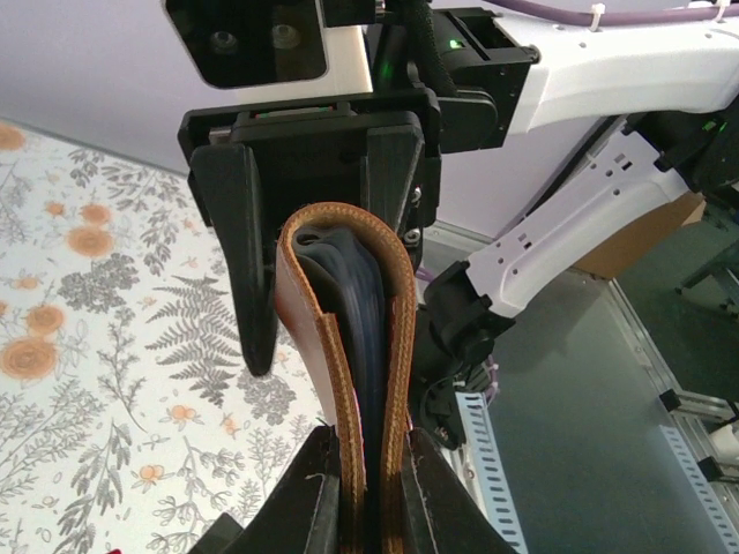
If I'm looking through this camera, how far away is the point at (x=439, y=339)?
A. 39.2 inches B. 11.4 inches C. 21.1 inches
C
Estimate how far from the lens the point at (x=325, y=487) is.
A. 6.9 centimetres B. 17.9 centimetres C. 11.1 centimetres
A
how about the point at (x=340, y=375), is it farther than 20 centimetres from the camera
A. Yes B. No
B
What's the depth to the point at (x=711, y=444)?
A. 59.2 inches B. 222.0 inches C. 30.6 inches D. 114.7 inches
C
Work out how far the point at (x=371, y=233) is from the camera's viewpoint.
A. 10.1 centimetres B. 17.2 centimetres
A
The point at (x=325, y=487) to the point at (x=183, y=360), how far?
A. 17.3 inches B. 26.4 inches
A
